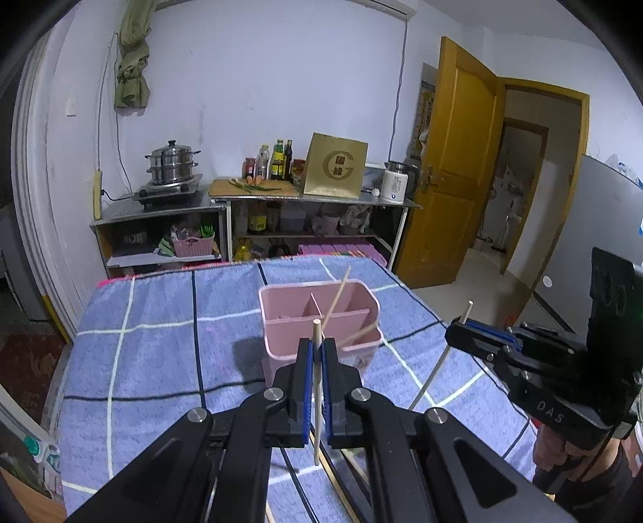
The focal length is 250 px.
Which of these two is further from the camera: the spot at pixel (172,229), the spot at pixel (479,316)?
The spot at pixel (479,316)
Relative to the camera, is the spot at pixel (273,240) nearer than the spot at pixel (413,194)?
No
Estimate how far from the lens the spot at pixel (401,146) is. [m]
1.59 metres
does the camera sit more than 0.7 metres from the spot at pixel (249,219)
Yes
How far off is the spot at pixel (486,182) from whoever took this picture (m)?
1.56 metres
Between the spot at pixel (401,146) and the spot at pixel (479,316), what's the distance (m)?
1.49 metres
